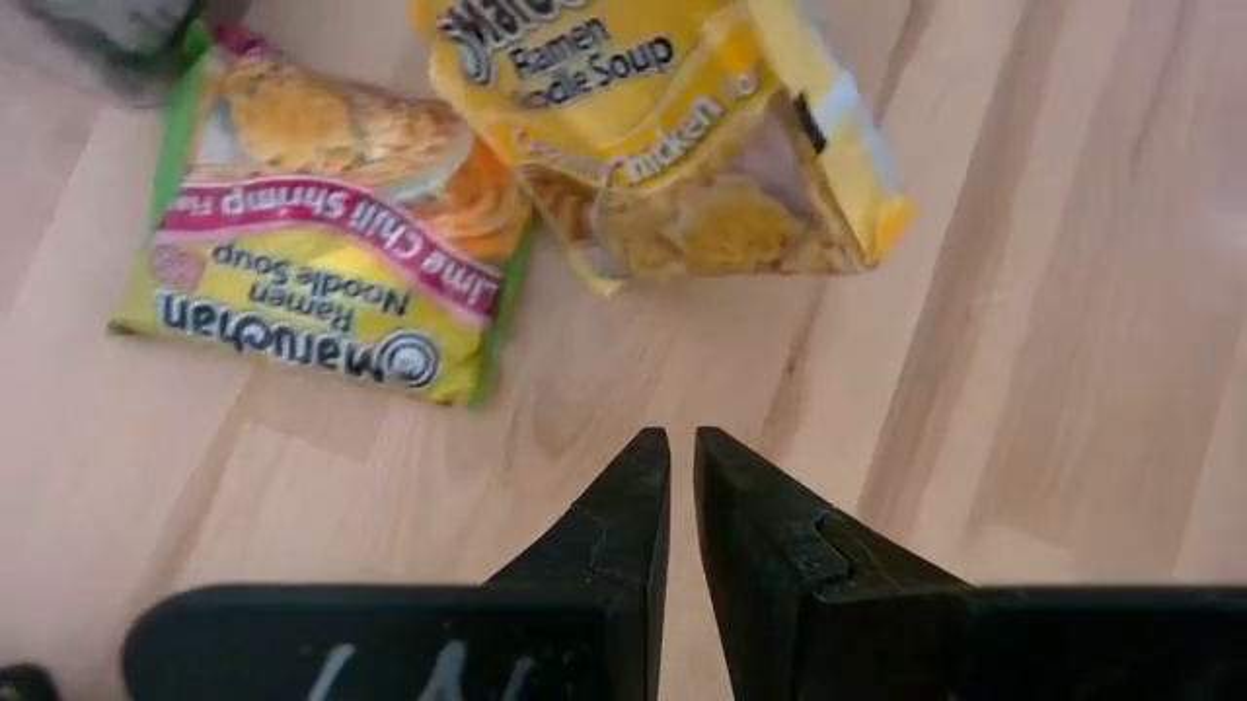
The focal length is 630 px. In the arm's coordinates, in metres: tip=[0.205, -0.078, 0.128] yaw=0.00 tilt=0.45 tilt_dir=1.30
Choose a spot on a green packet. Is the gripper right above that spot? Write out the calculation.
Green packet: at (320, 263)
Where the gripper would land: (611, 436)
Error right in the image ≈ -0.098 m
Error up in the image ≈ 0.059 m
Image right, in the arm's axes = (cos(yaw), sin(yaw)) = (cos(0.00), sin(0.00)) = (1.000, 0.000)
Image up, in the arm's axes = (-sin(yaw), cos(yaw)) = (0.000, 1.000)
Move = error right × image right + error up × image up = -0.098 × (1.000, 0.000) + 0.059 × (0.000, 1.000) = (-0.098, 0.059) m
Goal = tip + move = (0.205, -0.078) + (-0.098, 0.059) = (0.107, -0.019) m
Distance to move = √((-0.098)² + 0.059²) = 0.114 m
Lined up (within 0.02 m)? 0.114 ≥ 0.02, so no
